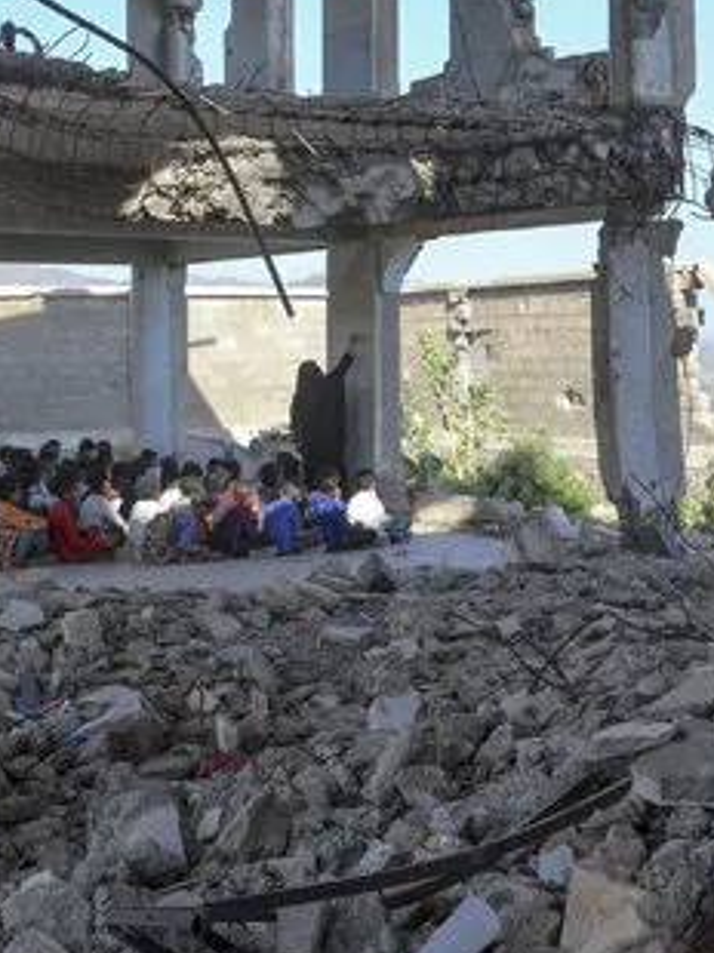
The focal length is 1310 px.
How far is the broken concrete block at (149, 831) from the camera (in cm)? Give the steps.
Edge pixels: (154, 790), (154, 884)
Physical span ≈ 25.8 cm
Apparent span = 884 - 790 = 94 px
Distance from the camera = focal length * physical span / apparent span = 1310 * 25.8 / 94 = 359.6 cm
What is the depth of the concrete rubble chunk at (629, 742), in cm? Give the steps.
Edge pixels: (590, 740), (677, 737)
Physical span ≈ 23.0 cm
Apparent span = sqrt((677 - 590)^2 + (740 - 737)^2) = 87 px
Distance from the camera = focal length * physical span / apparent span = 1310 * 23.0 / 87 = 346.3 cm
